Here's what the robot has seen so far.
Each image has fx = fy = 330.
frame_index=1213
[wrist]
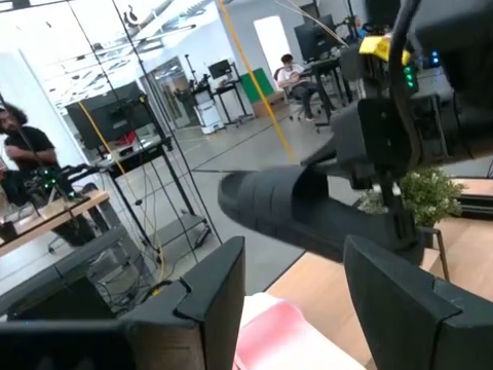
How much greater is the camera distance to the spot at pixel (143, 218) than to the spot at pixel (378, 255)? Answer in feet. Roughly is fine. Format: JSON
{"result_ft": 10}

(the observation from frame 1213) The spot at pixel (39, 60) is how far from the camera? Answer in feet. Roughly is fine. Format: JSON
{"result_ft": 10}

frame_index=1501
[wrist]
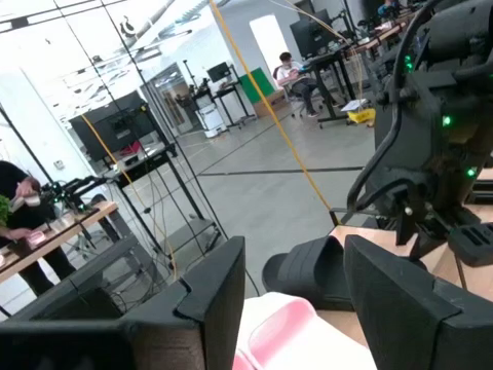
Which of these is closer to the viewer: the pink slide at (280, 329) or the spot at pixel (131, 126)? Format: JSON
{"result": "pink slide at (280, 329)"}

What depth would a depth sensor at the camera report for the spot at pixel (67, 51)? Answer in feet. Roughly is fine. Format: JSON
{"result_ft": 10}

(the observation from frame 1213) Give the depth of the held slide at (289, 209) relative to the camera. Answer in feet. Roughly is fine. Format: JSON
{"result_ft": 1}

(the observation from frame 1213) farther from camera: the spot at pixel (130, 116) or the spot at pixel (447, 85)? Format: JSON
{"result": "spot at pixel (130, 116)"}

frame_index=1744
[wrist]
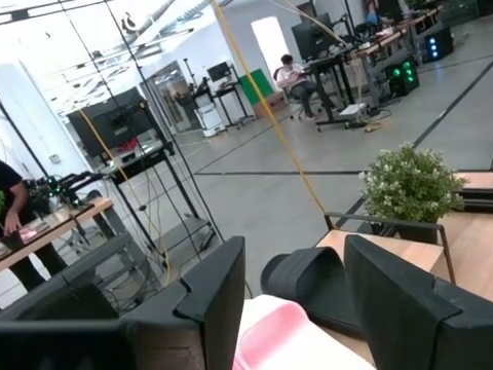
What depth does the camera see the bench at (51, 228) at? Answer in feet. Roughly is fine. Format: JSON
{"result_ft": 8}

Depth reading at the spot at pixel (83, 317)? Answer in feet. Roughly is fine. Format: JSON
{"result_ft": 7}

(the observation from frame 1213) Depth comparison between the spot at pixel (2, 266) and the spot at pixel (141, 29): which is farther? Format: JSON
{"result": "spot at pixel (141, 29)"}

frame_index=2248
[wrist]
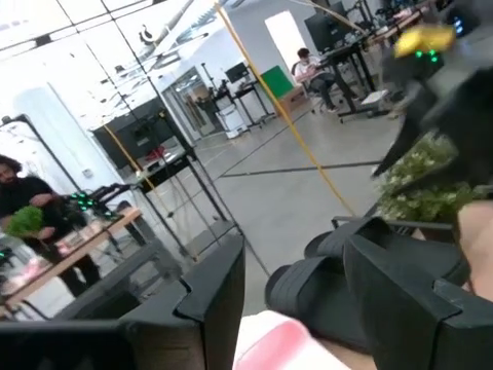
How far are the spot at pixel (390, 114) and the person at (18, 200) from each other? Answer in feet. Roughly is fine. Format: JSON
{"result_ft": 13}

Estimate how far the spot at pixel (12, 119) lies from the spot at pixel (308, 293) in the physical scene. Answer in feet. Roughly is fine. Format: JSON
{"result_ft": 10}

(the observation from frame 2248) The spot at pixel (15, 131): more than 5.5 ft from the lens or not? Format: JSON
{"result": true}

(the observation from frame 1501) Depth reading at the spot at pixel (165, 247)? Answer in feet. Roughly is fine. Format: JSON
{"result_ft": 10}

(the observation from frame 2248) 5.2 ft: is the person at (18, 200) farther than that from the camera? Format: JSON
{"result": true}

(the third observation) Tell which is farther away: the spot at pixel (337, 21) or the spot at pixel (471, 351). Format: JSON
{"result": "spot at pixel (337, 21)"}

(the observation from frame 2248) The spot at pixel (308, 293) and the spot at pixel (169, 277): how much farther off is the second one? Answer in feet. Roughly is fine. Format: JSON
{"result_ft": 8}

